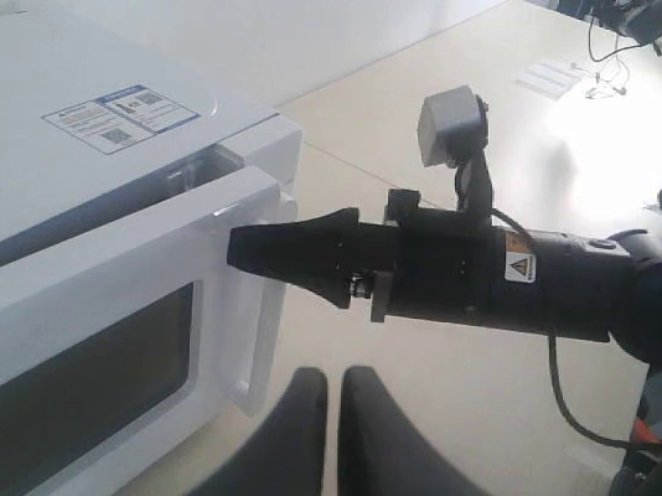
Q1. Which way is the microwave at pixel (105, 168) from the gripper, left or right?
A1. left

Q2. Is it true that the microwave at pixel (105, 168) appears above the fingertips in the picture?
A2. yes

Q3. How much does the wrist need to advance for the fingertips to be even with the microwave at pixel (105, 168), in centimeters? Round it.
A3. about 27 centimeters

